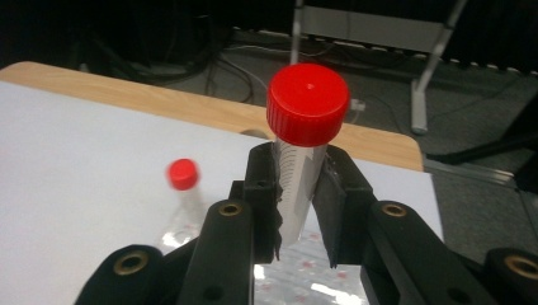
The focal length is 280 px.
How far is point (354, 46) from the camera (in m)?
1.98
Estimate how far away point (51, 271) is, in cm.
26.0
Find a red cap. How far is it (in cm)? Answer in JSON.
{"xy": [307, 92], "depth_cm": 6.8}
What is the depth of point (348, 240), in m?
0.08
